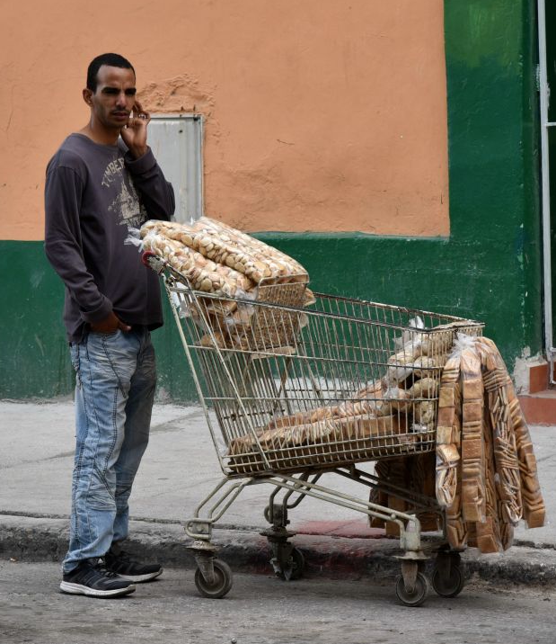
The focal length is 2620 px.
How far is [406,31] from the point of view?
18.0 metres

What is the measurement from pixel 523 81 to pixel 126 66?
6.55 m

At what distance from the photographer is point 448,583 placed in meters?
11.0

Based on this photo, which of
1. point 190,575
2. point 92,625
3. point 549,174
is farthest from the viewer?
point 549,174

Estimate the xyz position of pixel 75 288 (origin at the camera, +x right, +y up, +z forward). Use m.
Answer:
(-0.83, 0.14, 10.66)

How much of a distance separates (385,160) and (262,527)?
6.12 metres

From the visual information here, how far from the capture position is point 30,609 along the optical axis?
35.3 feet

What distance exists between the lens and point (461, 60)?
58.0 ft

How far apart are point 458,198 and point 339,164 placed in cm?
112

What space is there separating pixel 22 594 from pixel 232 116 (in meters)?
8.34

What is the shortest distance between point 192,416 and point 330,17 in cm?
303

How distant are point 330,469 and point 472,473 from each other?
0.74 meters

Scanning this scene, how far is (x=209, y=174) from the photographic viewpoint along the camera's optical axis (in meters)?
19.4

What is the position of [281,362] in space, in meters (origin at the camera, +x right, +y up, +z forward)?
(0.02, -0.19, 12.34)

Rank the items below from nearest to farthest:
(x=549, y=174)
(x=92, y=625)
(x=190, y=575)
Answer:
(x=92, y=625) → (x=190, y=575) → (x=549, y=174)

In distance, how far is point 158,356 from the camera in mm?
19687

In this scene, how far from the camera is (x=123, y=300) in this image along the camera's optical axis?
439 inches

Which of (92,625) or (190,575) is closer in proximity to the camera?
(92,625)

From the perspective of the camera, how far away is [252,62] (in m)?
19.0

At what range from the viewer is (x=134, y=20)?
64.8ft

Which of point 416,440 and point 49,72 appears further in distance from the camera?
point 49,72

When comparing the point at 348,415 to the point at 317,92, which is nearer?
the point at 348,415

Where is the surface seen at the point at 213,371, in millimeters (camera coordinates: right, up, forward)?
(-270, -204, 10921)
